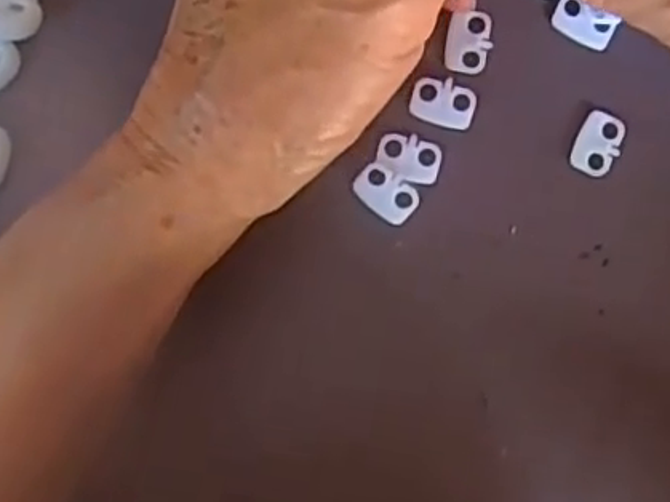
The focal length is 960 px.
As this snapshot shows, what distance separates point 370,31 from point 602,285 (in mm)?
122

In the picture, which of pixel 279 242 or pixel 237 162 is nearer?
pixel 237 162

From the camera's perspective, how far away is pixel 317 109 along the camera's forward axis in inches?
8.17

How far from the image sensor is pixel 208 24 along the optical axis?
0.21 m

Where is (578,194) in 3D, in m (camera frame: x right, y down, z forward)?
(0.072, -0.017, 0.278)

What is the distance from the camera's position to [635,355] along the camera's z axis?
0.929 feet

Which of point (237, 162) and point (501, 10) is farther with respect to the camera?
point (501, 10)

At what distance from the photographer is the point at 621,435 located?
0.931 feet

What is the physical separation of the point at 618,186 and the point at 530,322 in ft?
0.16

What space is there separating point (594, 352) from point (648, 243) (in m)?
0.04

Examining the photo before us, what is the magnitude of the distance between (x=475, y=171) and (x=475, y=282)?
3.3cm

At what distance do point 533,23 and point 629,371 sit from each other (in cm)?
10.8

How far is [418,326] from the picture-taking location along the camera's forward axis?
284 mm

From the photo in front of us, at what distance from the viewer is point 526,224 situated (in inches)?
11.01

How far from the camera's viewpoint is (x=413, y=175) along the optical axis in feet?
0.91

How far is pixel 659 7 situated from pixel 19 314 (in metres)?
0.16

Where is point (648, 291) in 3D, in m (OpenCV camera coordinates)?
(0.094, 0.012, 0.281)

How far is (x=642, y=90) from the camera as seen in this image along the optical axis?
27.4 cm

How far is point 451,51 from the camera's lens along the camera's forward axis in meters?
0.27

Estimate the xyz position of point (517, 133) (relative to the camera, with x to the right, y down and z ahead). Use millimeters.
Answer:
(54, -35, 276)
